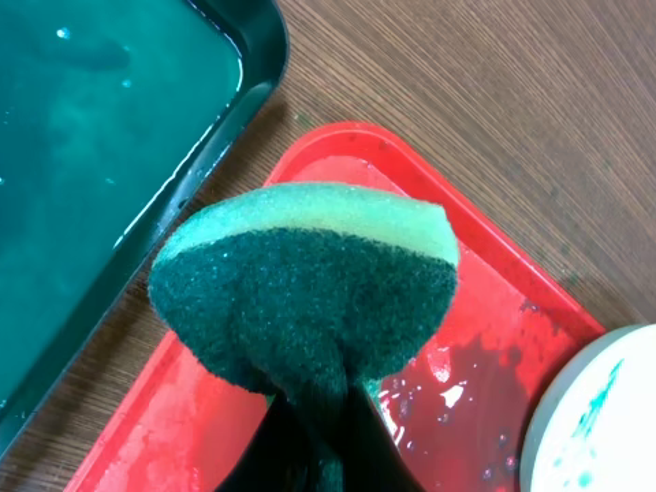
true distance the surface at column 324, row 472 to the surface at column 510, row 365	26.4 centimetres
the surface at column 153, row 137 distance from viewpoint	19.0 centimetres
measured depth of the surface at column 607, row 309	33.5 centimetres
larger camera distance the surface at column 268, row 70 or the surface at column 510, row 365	The surface at column 510, row 365
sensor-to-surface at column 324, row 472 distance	6.2 centimetres
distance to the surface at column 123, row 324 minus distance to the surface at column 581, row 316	-10.4 centimetres
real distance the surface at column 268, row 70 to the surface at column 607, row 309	30.6 centimetres
